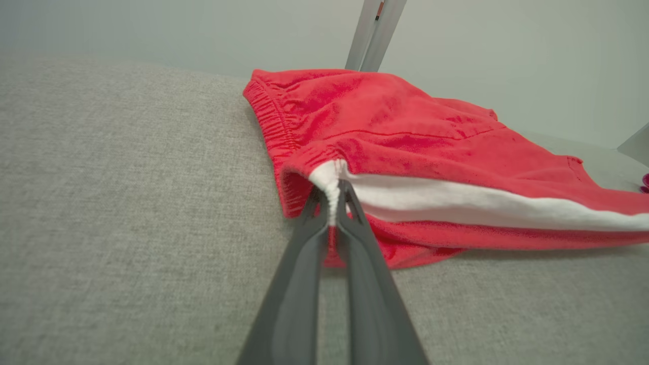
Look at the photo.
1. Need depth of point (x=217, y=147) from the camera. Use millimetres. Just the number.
158
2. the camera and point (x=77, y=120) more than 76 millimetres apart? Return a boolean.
true
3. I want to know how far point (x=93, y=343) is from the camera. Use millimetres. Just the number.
80
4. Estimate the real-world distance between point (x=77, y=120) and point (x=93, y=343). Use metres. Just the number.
0.137
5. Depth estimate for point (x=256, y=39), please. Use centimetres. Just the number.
47.6
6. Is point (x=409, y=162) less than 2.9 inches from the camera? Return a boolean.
false
